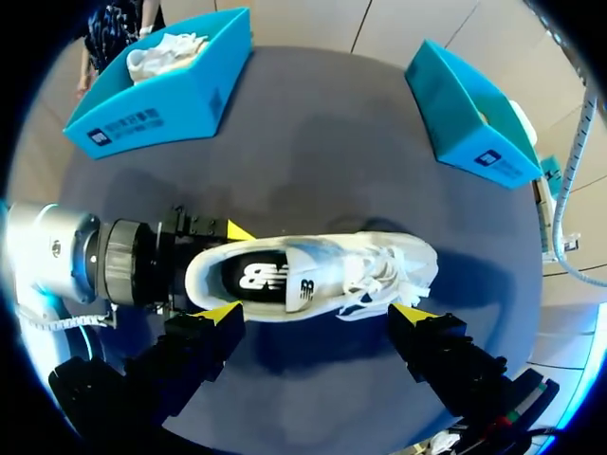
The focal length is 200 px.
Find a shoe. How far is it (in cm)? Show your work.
Position in the image: (380, 264)
Endpoints: (309, 236), (313, 315)
Size in the image = √((313 − 309)² + (315 − 236)²) = 79 px
Actual size ≈ 6.7 cm
Distance = focal length × actual size / size in the image = 200 × 6.7 / 79 = 17.0 cm
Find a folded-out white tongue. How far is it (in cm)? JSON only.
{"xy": [313, 280], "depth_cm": 15.2}
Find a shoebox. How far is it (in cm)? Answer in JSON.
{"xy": [177, 104], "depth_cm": 18.1}
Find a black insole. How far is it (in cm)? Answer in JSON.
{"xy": [253, 277], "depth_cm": 20.1}
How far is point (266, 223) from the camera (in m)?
0.257
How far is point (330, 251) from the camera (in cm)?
16.4
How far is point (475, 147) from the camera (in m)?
0.252
